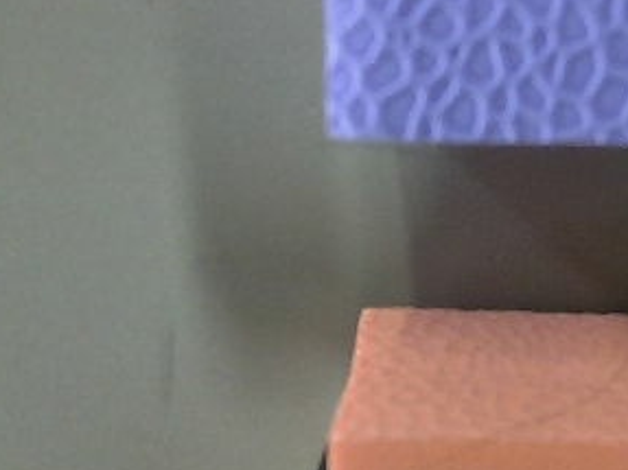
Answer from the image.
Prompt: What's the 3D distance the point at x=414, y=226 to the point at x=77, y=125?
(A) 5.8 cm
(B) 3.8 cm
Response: (A) 5.8 cm

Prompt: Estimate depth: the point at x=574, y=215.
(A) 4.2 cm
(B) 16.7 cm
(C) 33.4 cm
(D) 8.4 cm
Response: (B) 16.7 cm

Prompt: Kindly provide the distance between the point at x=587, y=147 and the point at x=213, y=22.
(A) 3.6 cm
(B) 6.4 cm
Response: (B) 6.4 cm

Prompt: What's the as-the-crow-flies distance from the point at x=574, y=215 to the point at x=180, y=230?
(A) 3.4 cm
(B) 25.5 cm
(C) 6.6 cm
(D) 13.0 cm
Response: (C) 6.6 cm

